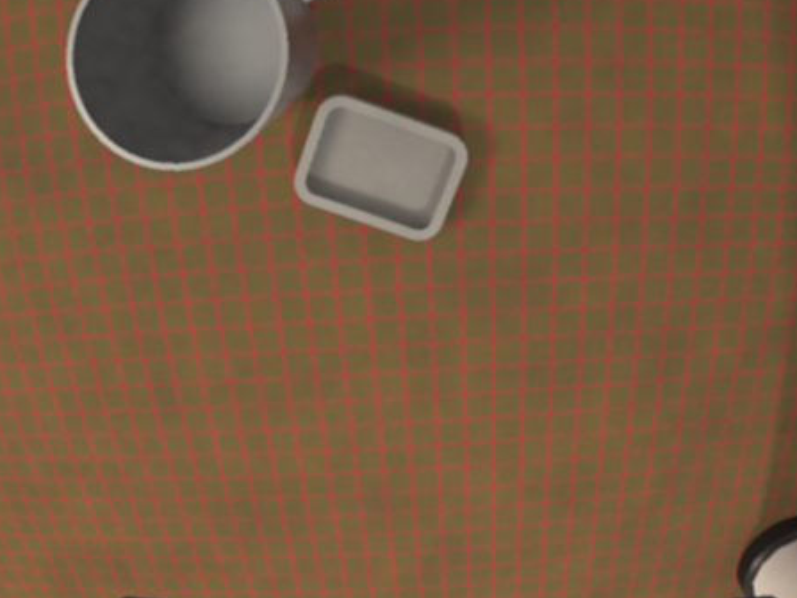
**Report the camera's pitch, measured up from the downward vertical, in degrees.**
22

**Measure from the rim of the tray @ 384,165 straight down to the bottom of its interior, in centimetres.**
0.8

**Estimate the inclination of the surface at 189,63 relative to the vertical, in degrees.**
90

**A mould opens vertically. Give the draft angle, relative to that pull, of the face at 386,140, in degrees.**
90

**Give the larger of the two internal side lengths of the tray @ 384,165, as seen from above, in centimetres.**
7.3

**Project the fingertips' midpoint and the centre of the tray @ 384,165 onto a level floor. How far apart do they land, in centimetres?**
2.0

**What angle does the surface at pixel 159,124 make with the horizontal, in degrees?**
90

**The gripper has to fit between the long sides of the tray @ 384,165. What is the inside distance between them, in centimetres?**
5.1

